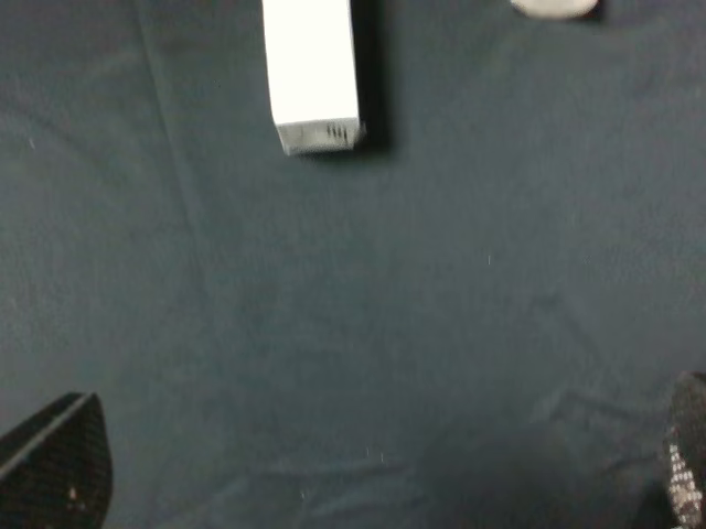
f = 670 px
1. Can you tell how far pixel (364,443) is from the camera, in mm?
370 millimetres
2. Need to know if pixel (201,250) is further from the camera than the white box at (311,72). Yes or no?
yes
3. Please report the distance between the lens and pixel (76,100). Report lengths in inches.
15.1 inches
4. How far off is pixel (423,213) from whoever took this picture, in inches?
15.2 inches
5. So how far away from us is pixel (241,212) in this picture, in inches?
15.0 inches
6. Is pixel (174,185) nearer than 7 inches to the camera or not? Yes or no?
no
